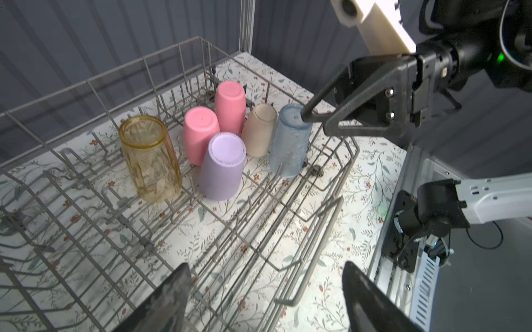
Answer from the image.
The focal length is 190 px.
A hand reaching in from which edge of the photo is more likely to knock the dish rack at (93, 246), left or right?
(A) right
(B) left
(B) left
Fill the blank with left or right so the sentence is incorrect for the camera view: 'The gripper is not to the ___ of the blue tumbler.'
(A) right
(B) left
(B) left
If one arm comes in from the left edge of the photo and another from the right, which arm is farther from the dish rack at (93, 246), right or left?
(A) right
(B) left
(A) right
